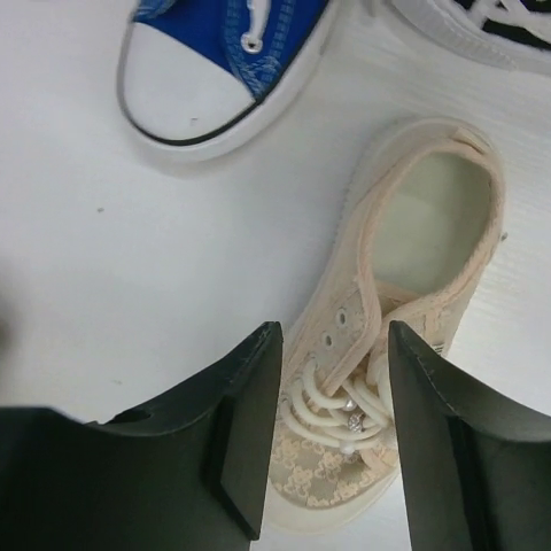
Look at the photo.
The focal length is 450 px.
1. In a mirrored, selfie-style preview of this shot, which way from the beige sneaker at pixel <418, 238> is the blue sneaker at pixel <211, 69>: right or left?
right
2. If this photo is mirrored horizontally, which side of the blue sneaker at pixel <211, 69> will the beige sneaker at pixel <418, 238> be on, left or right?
left
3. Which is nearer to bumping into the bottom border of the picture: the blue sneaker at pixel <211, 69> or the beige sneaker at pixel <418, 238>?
the beige sneaker
